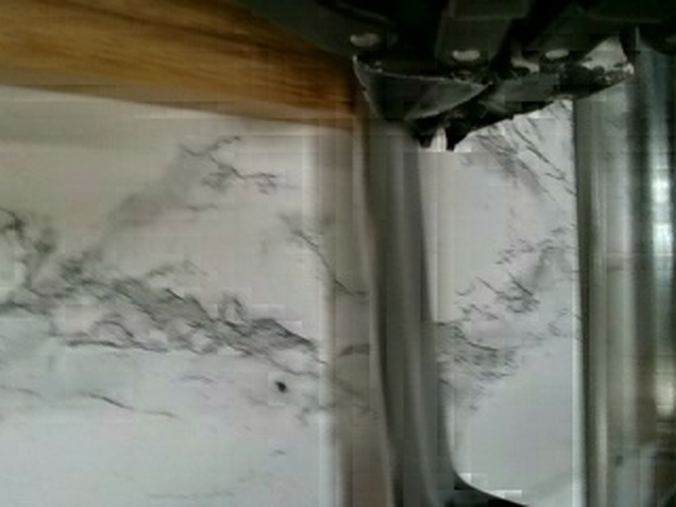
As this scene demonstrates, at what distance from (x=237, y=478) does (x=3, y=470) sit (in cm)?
6.5

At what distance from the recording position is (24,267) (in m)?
0.157

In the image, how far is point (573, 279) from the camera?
297mm

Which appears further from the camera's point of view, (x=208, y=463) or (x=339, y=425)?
(x=339, y=425)

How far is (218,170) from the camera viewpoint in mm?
188

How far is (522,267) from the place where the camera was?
0.901 ft

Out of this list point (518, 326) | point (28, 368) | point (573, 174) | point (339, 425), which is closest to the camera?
point (28, 368)

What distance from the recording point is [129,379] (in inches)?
6.80

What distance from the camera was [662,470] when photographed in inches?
12.17

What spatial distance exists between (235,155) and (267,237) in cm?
2.7

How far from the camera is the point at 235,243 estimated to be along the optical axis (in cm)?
19.2

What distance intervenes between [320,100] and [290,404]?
0.306 feet

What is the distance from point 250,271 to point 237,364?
2.8 centimetres

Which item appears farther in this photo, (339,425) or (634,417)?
(634,417)

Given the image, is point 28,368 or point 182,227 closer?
point 28,368

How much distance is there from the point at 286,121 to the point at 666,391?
22.5 centimetres

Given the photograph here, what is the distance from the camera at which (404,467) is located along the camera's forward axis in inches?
7.27

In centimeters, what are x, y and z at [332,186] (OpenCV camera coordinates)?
(-0.2, -2.2, 21.4)

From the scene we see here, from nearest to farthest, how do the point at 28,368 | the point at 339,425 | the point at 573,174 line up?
the point at 28,368
the point at 339,425
the point at 573,174

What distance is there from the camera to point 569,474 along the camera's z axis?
0.965 ft

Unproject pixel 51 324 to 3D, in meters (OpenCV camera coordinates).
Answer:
(-0.071, 0.018, 0.160)

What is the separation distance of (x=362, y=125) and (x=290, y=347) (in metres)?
0.072

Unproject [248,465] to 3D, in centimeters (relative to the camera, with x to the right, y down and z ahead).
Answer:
(-2.7, 6.3, 19.5)
